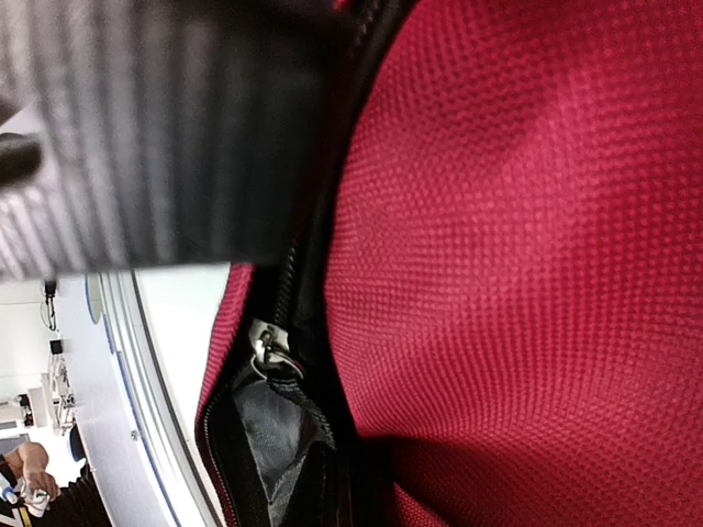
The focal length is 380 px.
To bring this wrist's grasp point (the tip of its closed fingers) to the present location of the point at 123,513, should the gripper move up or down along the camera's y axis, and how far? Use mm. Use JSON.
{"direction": "down", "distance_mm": 331}

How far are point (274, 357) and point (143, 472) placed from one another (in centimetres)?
35.8

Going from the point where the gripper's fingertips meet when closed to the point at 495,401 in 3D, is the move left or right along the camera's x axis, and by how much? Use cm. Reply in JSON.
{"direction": "right", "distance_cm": 2.4}

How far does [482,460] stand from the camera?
6.3 centimetres

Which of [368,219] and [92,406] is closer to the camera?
[368,219]

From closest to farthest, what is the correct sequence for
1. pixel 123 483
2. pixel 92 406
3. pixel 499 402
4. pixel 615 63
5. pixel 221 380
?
pixel 615 63 → pixel 499 402 → pixel 221 380 → pixel 123 483 → pixel 92 406

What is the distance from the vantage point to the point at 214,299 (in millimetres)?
221

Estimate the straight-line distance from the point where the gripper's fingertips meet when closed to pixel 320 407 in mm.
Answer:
23

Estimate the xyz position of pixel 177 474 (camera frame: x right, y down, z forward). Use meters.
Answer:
(-0.136, 0.172, 0.257)

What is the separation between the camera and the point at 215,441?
3.79 inches

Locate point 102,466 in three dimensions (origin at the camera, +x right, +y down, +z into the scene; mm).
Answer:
(-393, 329, 470)

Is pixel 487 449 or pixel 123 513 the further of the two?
pixel 123 513

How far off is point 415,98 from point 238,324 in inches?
2.23

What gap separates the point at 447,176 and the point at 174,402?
294 millimetres

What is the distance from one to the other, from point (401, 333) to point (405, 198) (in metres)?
0.02

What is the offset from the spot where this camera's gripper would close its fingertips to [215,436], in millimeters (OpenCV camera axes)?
(-39, -2, 2)

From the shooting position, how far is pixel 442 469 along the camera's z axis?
69 mm

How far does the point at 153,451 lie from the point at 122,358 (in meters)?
0.10

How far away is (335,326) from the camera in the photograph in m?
0.07

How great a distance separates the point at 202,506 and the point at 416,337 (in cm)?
28.6

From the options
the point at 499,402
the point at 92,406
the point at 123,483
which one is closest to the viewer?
the point at 499,402

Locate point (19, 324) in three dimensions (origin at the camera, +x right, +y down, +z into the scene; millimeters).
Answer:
(-1494, 276, 1284)

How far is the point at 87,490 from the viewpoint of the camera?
0.77 m

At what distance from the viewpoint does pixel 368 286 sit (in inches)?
2.57

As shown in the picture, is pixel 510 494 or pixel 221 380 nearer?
pixel 510 494

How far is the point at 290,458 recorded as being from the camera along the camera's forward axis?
9.6 centimetres

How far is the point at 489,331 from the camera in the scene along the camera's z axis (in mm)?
53
